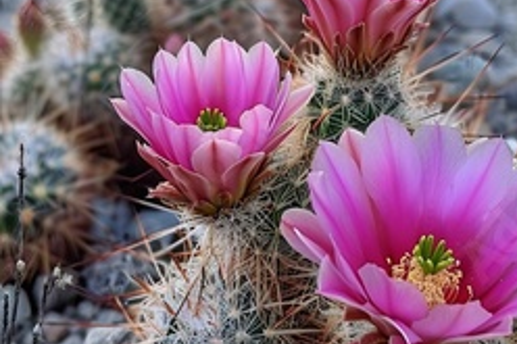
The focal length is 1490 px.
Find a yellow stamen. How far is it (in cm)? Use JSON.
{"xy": [430, 272], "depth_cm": 50.5}
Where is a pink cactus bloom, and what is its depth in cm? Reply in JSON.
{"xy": [211, 119], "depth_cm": 54.6}
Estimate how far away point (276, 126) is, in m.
0.532
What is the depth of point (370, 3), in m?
0.553
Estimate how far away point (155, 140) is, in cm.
53.0
